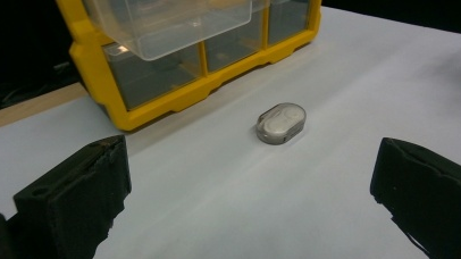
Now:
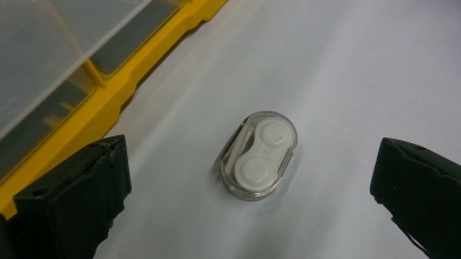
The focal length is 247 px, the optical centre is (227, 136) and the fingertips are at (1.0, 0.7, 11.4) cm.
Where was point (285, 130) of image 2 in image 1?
[299, 112]
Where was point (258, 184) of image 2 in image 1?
[275, 131]
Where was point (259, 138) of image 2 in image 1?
[283, 113]
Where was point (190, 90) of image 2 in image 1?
[251, 92]
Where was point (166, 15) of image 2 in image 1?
[248, 52]
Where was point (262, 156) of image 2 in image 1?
[282, 121]
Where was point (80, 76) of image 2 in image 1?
[196, 68]
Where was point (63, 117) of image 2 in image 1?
[180, 85]
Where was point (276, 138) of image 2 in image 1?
[293, 114]
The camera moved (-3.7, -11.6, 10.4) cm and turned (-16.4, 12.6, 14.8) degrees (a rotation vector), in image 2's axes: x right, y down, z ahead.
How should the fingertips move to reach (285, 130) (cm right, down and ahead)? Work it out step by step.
Same point in image 1: (299, 112)
Lens distortion: small
Without the rotation = (299, 112) rotated by (16.4, -12.6, -14.8) degrees = (228, 27)
Parallax in y = 27 - 130 = -103 px
Pixels from centre = 27 - 136 = -109 px
Depth = (focal length * move down - pixels from centre * move ahead) / parallax = (247 * (-11.6) - (-109) * 10.4) / (-103) = (-2865.2 - (-1133.6)) / (-103) = -1731.6 / (-103) = 16.8 cm
Right of the camera = (x - centre x) * depth / focal length = (285 - 227) * 16.8 / 247 = 3.9 cm
Down from the camera = (y - centre y) * depth / focal length = (130 - 136) * 16.8 / 247 = -0.4 cm
From the fingertips = (right, down, depth) - fingertips = (3.9, -0.4, 16.8) - (1.0, 0.7, 11.4) = (2.9, -1.1, 5.4) cm
Between the fingers? no
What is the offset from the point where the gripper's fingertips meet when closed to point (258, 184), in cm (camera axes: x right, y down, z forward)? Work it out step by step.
Same point in image 1: (275, 131)
Lens distortion: small
Without the rotation = (275, 131) rotated by (16.4, -12.6, -14.8) degrees = (209, 53)
Parallax in y = 53 - 184 = -131 px
Pixels from centre = 53 - 136 = -83 px
Depth = (focal length * move down - pixels from centre * move ahead) / parallax = (247 * (-11.6) - (-83) * 10.4) / (-131) = (-2865.2 - (-863.2)) / (-131) = -2002 / (-131) = 15.3 cm
Right of the camera = (x - centre x) * depth / focal length = (258 - 227) * 15.3 / 247 = 1.9 cm
Down from the camera = (y - centre y) * depth / focal length = (184 - 136) * 15.3 / 247 = 3.0 cm
From the fingertips = (right, down, depth) - fingertips = (1.9, 3.0, 15.3) - (1.0, 0.7, 11.4) = (0.9, 2.3, 3.9) cm
Between the fingers? no
